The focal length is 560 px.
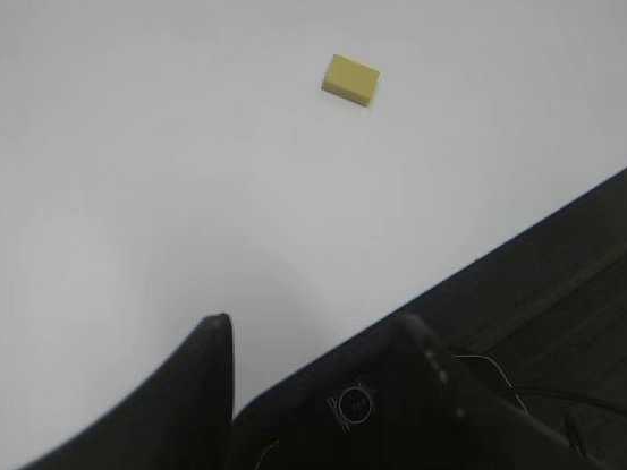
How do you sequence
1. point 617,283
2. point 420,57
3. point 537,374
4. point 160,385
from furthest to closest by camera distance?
point 617,283, point 537,374, point 420,57, point 160,385

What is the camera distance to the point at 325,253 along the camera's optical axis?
0.317 m

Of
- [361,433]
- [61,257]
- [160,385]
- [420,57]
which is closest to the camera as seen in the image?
[160,385]

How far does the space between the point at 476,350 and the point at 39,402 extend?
901 mm

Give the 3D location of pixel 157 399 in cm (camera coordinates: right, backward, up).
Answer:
(-2.3, -8.4, -2.4)

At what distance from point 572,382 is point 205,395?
1.122 m

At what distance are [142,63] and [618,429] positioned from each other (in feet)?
3.650

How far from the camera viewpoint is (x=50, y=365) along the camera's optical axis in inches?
10.77

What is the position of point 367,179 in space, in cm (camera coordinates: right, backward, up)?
(3.3, -33.4, 3.3)

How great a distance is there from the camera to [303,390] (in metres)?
0.975

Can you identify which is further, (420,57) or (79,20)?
(420,57)

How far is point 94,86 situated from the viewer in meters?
0.315

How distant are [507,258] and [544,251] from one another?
0.271 feet

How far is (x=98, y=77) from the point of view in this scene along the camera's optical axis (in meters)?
0.317

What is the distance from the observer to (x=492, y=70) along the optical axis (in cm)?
37.2

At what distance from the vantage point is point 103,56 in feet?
1.051

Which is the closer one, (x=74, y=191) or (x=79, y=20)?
(x=74, y=191)

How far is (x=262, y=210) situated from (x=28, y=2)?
0.185 meters

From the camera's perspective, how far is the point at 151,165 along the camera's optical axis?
0.309 meters

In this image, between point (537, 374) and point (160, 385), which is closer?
point (160, 385)

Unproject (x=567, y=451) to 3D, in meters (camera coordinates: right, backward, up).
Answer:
(0.032, -0.074, -0.027)

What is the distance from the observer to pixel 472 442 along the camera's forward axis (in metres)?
0.075

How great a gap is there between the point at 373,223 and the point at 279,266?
0.062 metres
